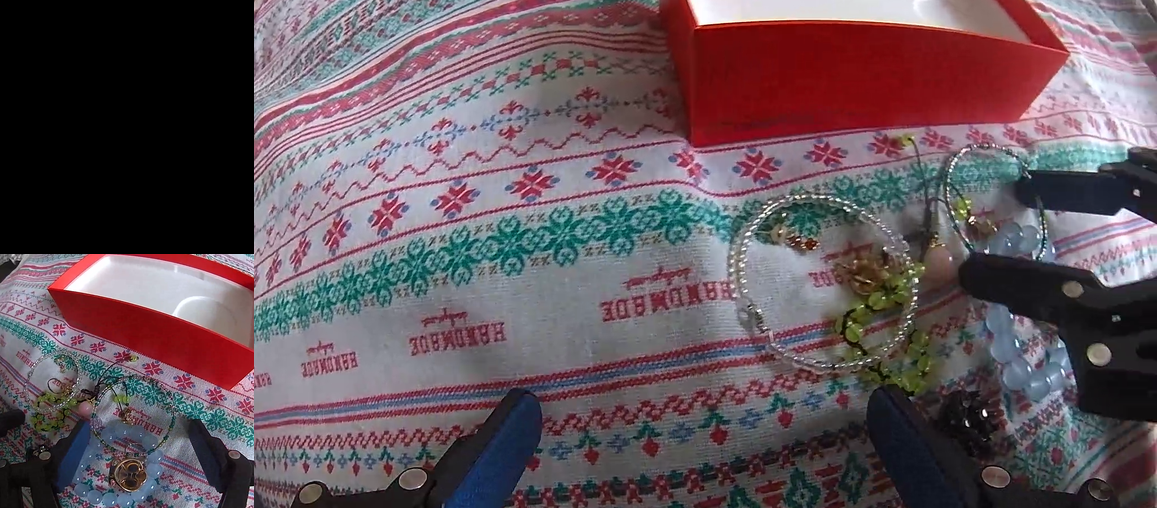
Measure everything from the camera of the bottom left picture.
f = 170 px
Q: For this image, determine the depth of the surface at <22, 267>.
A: The z-distance from the camera to the surface at <22, 267> is 10.8in.
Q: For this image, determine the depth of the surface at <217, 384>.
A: The z-distance from the camera to the surface at <217, 384> is 4.9in.
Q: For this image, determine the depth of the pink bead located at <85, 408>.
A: The z-distance from the camera to the pink bead located at <85, 408> is 5.2in.
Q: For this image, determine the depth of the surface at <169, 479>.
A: The z-distance from the camera to the surface at <169, 479> is 4.1in.
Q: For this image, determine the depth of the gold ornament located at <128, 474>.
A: The z-distance from the camera to the gold ornament located at <128, 474> is 4.2in.
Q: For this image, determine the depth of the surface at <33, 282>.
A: The z-distance from the camera to the surface at <33, 282> is 8.8in.
